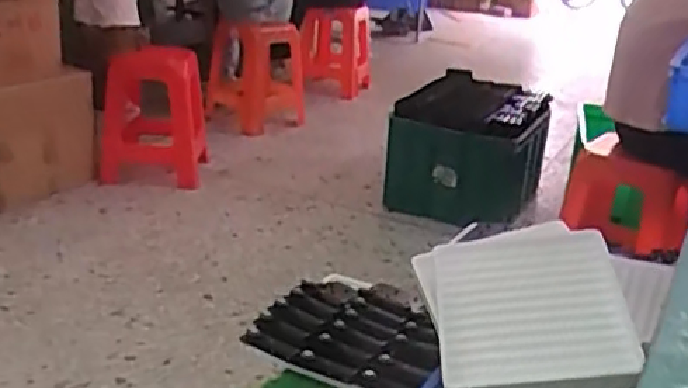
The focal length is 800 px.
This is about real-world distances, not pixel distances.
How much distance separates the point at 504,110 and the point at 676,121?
3.713 feet

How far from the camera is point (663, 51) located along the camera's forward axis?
1974mm

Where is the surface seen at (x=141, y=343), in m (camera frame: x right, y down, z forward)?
(-0.513, 0.380, 2.035)

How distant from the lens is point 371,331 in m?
1.356

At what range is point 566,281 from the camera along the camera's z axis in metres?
1.260

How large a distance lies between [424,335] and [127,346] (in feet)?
3.188

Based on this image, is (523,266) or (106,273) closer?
(523,266)

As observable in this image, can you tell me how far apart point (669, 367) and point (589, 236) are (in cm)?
59.8

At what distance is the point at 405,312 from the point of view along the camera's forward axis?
1.420m

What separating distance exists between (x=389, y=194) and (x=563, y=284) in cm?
169.5

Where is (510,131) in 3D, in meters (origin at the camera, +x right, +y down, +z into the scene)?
(0.534, -0.199, 2.558)

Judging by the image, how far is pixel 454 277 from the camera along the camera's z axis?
4.269 feet

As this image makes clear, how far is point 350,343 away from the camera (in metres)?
1.346

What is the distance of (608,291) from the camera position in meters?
1.222

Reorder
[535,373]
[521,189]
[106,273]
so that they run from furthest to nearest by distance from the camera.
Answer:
[521,189]
[106,273]
[535,373]

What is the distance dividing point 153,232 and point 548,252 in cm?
166.1

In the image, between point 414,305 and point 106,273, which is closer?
point 414,305

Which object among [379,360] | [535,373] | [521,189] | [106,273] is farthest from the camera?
[521,189]

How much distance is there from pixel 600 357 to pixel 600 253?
20.5 cm

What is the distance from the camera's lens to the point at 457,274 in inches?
51.37

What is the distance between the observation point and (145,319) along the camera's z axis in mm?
2126

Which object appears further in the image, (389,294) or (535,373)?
(389,294)

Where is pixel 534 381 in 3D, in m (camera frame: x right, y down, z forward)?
(0.269, 0.265, 1.111)
